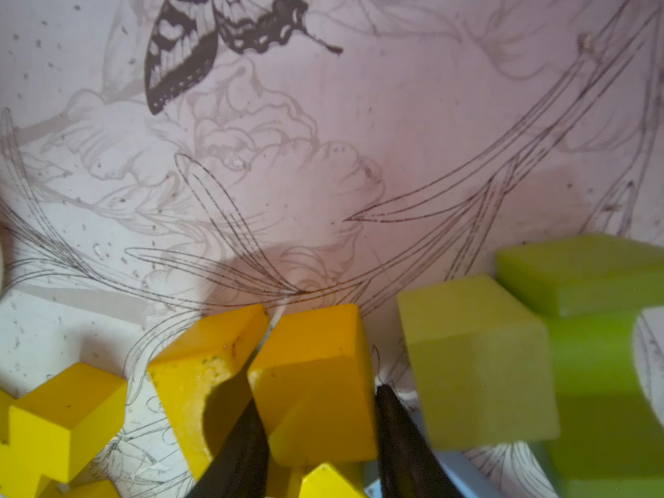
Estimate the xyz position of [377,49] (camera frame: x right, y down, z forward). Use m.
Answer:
(0.013, -0.055, 0.082)

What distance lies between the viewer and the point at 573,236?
0.273 feet

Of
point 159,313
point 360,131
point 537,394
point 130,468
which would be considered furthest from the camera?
point 130,468

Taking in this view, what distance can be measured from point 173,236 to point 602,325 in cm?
13.5

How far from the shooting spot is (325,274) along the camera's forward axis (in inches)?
3.89

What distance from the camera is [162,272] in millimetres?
107

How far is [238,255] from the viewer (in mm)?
101

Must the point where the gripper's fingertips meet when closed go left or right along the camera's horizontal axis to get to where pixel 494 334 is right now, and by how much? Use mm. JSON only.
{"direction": "right", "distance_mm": 39}

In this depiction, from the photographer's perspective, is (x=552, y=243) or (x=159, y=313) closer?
(x=552, y=243)

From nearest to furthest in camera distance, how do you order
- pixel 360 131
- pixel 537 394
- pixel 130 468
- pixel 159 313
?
pixel 537 394 → pixel 360 131 → pixel 159 313 → pixel 130 468

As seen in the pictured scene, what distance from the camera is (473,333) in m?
0.066

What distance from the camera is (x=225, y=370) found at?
0.256 ft

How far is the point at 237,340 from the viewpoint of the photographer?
82 mm

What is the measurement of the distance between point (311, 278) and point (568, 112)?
8.8 centimetres

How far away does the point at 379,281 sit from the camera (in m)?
0.097

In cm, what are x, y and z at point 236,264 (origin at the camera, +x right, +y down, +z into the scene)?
(-3.5, 0.5, 10.2)

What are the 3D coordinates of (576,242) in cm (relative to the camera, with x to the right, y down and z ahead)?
(6.7, -0.2, 7.9)

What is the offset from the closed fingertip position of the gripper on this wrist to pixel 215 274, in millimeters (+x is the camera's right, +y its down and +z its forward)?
(-41, -40, 8)

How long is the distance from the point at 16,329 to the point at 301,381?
0.467 ft

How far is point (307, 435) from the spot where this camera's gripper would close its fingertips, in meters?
0.018

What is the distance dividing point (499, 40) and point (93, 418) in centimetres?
18.1

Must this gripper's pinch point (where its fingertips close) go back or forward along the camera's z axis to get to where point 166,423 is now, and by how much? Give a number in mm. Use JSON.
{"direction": "forward", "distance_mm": 26}

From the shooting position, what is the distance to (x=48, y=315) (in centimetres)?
11.8

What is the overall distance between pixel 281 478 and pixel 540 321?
8.1 cm

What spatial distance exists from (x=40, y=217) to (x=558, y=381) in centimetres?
18.9
